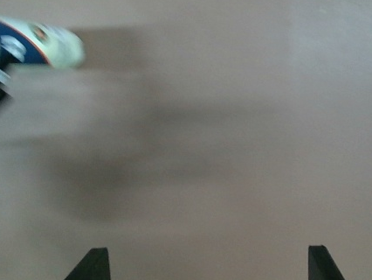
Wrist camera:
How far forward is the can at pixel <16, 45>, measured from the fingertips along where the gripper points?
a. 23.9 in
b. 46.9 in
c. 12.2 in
c
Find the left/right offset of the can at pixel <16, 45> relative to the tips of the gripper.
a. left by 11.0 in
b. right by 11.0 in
a
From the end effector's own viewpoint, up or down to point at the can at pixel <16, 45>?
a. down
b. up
b
